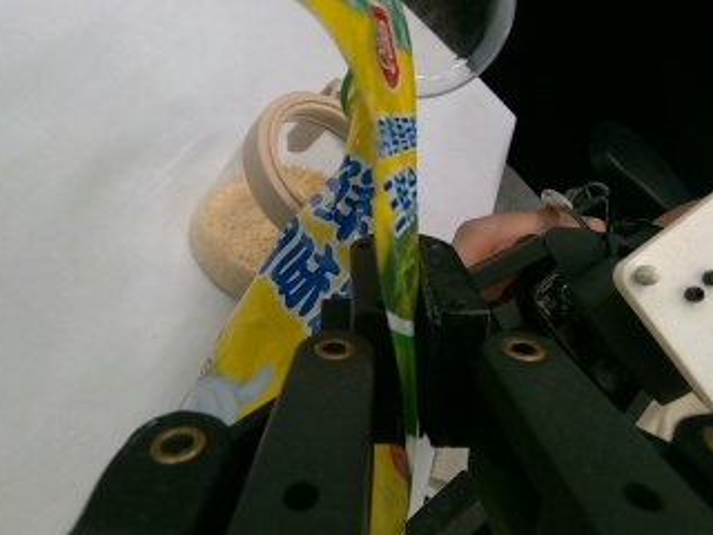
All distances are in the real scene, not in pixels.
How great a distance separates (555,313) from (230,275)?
15.9 centimetres

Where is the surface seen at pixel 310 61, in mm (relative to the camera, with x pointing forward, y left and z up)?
(384, 37, 164)

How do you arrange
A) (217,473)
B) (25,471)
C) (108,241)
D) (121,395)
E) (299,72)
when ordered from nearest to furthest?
1. (217,473)
2. (25,471)
3. (121,395)
4. (108,241)
5. (299,72)

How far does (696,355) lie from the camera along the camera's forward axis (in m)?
0.127

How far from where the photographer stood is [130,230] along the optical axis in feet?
0.826

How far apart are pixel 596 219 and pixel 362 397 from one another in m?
0.203

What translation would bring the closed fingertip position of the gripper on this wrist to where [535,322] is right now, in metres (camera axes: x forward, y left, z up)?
(0.074, -0.060, -0.019)

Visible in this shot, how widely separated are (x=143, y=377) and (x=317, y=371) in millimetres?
190

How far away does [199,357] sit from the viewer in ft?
0.815

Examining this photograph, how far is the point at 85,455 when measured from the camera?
204 millimetres

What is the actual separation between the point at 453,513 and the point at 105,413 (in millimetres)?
156

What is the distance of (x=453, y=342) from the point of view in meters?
0.079

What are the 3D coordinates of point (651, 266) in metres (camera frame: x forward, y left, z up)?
(0.127, -0.077, 0.000)

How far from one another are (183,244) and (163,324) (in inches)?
1.87

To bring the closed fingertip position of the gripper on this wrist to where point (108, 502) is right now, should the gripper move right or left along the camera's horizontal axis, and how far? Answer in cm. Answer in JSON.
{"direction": "left", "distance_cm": 3.4}

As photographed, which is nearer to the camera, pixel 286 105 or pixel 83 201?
pixel 286 105

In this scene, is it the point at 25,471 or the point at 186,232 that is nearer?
the point at 25,471

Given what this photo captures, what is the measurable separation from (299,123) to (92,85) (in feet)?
0.397

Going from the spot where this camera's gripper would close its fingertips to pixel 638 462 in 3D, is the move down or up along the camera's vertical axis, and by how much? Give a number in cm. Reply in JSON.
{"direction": "down", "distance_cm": 1.9}

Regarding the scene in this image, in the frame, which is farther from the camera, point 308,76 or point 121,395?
point 308,76

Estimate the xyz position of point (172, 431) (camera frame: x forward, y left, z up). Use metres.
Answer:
(0.060, 0.023, -0.020)

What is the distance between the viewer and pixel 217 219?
256 mm

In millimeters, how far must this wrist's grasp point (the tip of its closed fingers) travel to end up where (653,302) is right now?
73

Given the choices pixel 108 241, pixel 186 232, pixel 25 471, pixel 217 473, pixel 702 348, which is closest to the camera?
pixel 217 473

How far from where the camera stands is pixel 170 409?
0.230 meters

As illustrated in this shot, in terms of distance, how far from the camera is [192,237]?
0.266 metres

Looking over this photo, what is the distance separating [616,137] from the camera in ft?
1.469
